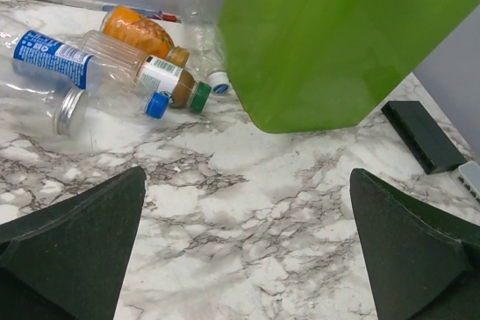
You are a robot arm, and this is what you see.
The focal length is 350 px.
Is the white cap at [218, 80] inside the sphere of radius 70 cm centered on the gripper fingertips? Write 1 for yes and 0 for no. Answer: 1
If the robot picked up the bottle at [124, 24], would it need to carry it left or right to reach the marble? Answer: right
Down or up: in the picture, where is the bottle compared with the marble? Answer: up
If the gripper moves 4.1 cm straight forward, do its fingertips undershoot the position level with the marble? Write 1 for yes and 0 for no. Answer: 1
